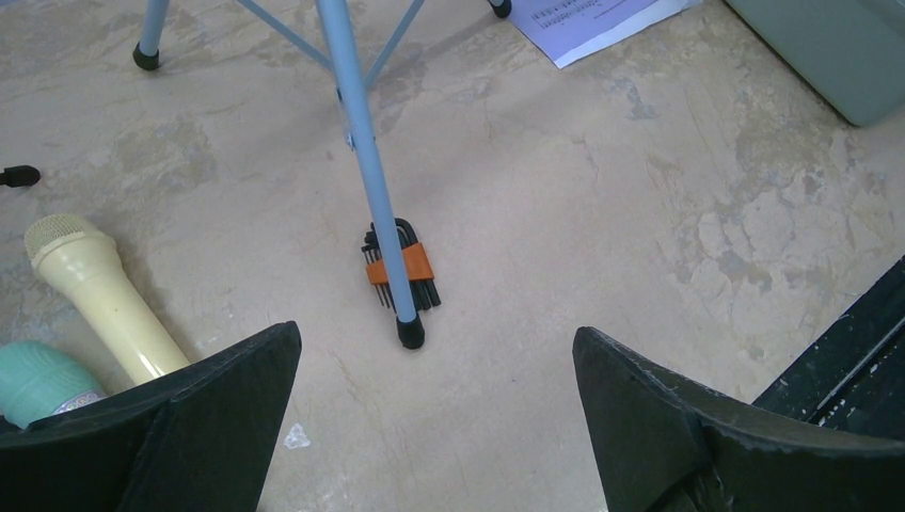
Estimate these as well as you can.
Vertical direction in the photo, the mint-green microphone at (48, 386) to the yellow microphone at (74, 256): up.
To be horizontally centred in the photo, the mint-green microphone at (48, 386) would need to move right.
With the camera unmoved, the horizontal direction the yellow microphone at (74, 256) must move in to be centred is right.
